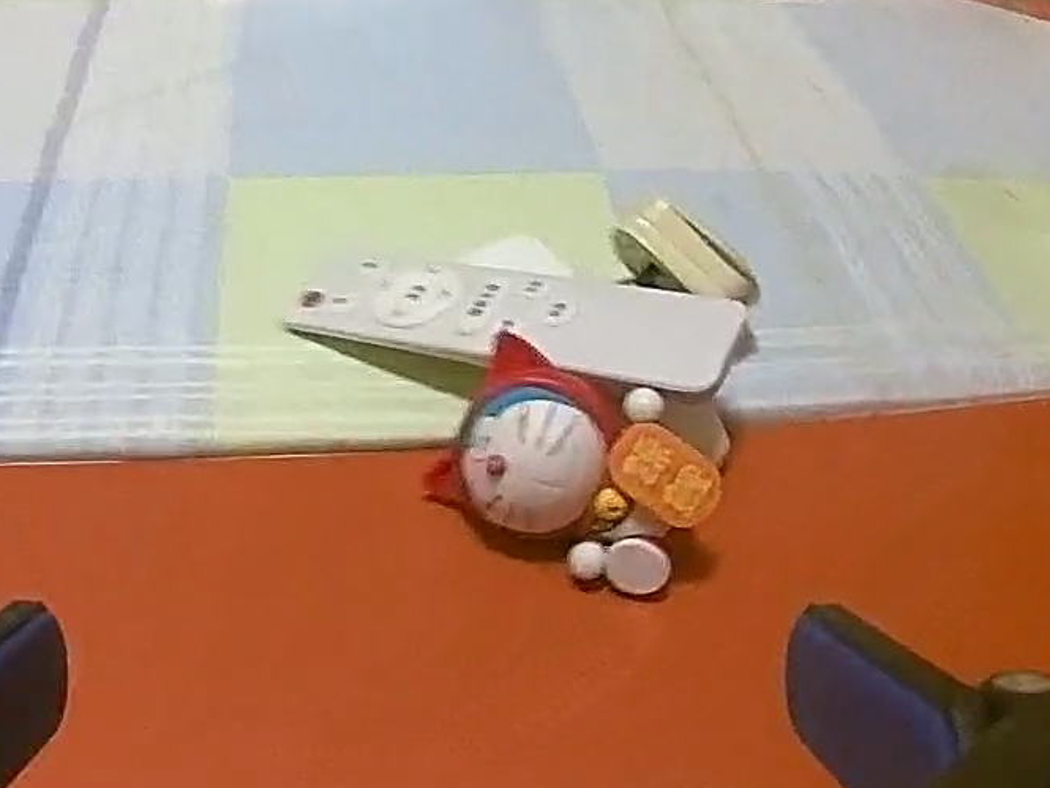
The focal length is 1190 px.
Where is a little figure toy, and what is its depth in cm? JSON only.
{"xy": [542, 458], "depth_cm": 30.2}
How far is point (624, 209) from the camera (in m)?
0.45
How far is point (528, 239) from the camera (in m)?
0.43
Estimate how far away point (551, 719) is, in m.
0.28
